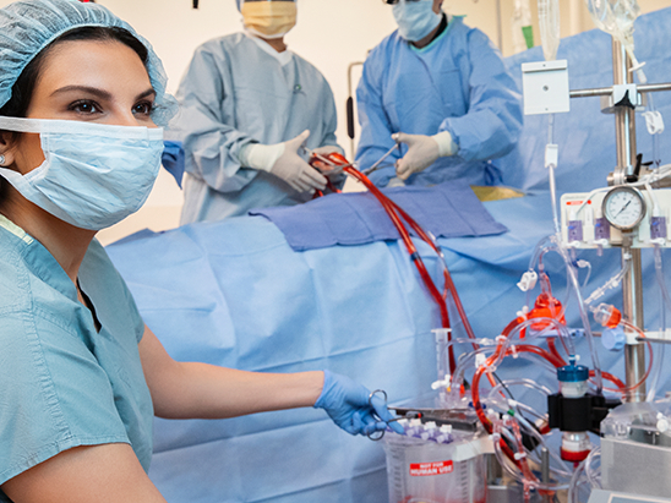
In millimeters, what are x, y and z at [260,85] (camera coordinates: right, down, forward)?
(-228, -525, 2594)

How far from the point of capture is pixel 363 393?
4.53 feet

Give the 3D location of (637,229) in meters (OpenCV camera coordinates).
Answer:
(0.49, -0.03, 1.25)

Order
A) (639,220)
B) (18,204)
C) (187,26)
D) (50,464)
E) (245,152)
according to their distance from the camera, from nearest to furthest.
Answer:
(50,464)
(18,204)
(639,220)
(245,152)
(187,26)

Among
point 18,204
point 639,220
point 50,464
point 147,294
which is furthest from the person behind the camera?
point 147,294

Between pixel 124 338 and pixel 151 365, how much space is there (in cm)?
19

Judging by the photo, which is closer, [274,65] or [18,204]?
[18,204]

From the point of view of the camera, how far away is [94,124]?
1003 millimetres

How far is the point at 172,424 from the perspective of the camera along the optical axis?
1.55 metres

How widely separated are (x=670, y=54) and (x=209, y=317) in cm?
159

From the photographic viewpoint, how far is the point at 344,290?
5.73ft

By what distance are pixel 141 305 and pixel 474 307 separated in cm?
74

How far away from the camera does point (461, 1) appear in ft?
20.0

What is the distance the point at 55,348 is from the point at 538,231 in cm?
140

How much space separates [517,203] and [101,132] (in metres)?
1.41

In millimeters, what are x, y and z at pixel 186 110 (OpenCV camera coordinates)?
(-421, -412, 2445)

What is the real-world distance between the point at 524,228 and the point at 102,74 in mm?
1284

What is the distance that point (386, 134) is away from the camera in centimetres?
264

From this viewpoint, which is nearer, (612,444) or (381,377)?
(612,444)

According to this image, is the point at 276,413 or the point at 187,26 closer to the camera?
the point at 276,413

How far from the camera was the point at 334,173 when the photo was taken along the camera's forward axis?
229cm

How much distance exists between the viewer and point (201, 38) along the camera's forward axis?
475cm

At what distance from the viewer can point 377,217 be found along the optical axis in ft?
6.24
